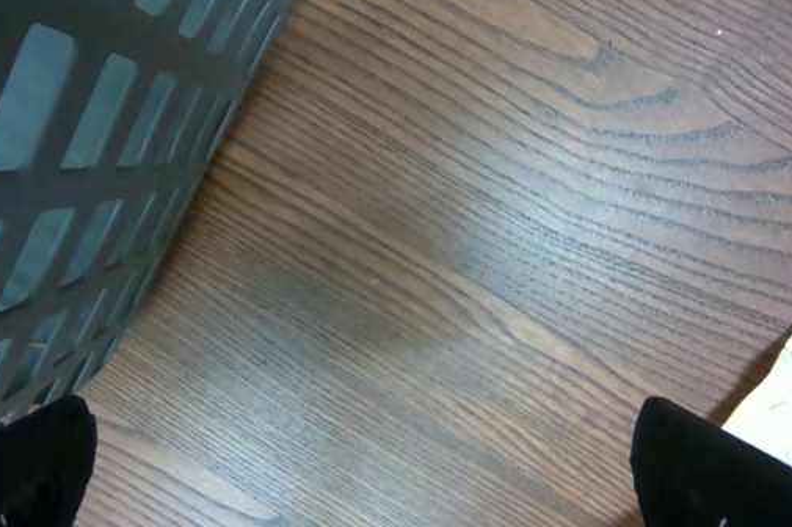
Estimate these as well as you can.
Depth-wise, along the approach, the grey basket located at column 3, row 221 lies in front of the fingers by 2.0 cm.
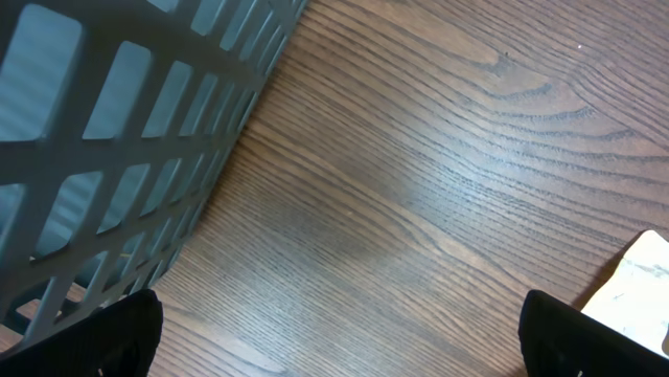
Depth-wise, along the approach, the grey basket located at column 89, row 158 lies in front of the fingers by 1.2 cm.
